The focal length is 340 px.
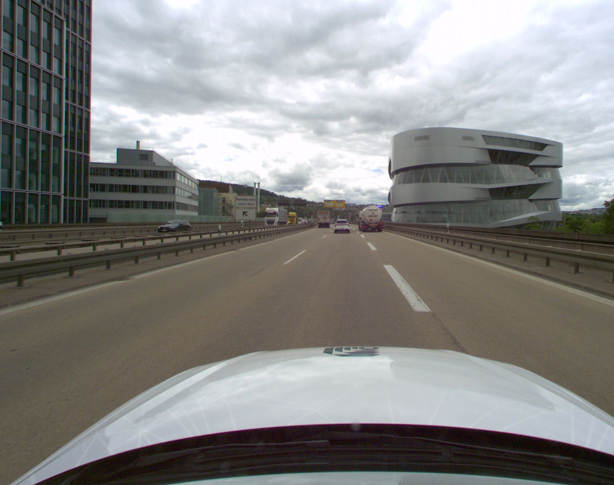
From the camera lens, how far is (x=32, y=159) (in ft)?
163

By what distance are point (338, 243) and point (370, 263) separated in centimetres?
1116

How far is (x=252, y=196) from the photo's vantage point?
25.9 metres

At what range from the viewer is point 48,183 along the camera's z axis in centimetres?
5186

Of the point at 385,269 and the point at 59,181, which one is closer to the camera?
the point at 385,269

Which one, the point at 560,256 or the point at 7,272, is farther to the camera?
the point at 560,256

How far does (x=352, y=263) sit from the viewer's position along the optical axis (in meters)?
12.0

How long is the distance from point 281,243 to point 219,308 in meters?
16.6

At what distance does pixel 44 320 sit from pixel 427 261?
10.3 m

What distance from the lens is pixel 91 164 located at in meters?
82.8

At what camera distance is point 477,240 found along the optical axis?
14.5 metres

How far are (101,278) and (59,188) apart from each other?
5398cm

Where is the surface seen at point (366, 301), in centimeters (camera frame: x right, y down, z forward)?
(116, 109, 637)

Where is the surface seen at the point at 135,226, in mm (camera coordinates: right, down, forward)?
(-17806, -1835, 38232)

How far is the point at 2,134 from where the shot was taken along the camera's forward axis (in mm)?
45914

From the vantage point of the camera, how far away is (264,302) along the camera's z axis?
6.62 metres

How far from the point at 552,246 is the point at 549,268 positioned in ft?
3.09

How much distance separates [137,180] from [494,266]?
8824 centimetres

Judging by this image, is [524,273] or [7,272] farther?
[524,273]

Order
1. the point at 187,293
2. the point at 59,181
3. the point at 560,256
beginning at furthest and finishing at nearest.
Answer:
the point at 59,181 → the point at 560,256 → the point at 187,293

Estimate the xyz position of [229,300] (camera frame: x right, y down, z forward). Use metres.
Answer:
(-1.45, 1.09, 6.91)

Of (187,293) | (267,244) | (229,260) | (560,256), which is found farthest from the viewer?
(267,244)

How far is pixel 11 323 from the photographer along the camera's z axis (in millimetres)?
5930
